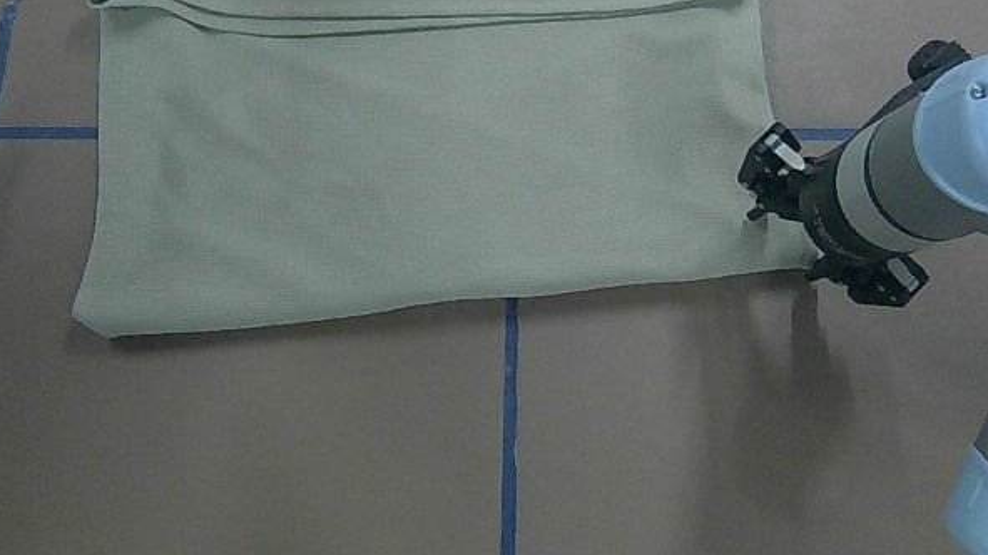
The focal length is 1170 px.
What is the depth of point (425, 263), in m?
0.834
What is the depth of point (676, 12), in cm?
92.4
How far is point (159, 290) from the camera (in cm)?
82.6
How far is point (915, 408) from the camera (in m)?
0.825
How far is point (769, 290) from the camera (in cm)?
85.8
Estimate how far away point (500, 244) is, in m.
0.847
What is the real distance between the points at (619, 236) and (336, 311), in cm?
20.9
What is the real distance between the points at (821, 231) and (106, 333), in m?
0.498
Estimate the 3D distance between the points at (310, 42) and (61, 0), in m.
0.207
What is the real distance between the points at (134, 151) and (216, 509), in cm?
27.8
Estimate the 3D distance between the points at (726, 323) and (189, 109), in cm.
43.3
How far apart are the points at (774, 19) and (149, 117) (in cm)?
49.4
